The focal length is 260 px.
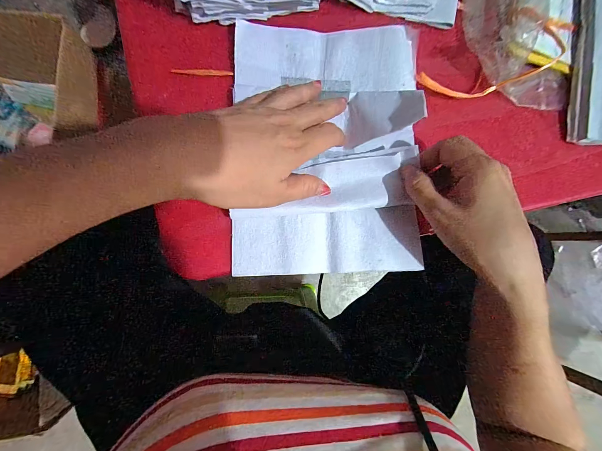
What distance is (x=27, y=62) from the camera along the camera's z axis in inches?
27.13

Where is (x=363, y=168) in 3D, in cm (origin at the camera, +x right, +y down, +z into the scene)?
(5.8, -5.3, 24.4)

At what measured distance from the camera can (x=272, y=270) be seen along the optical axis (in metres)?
0.235

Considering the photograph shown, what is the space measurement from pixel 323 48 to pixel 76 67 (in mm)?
504

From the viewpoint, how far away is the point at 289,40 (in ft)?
0.836

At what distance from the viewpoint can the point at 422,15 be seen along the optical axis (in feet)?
0.917

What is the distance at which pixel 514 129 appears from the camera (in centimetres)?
29.7

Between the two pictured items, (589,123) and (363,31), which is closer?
(363,31)

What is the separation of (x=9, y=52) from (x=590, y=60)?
1143mm

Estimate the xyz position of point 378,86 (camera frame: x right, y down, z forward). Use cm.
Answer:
(7.7, -13.9, 26.1)

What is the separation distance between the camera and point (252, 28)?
245 mm

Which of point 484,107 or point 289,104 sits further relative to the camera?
point 484,107

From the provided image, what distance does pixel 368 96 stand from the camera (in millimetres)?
256

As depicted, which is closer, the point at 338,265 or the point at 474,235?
the point at 474,235

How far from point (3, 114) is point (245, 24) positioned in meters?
0.758

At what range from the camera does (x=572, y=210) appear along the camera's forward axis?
88.9 cm

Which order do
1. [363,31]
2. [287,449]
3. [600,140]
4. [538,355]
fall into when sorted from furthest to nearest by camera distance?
1. [600,140]
2. [363,31]
3. [538,355]
4. [287,449]

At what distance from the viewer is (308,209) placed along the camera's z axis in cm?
24.2

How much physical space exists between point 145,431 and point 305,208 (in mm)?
190

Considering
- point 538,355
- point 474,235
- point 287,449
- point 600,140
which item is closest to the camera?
point 287,449

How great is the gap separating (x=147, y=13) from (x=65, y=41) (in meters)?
0.385

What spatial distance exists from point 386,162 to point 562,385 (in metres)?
0.254

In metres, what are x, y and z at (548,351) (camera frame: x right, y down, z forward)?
(0.208, 0.106, 0.221)
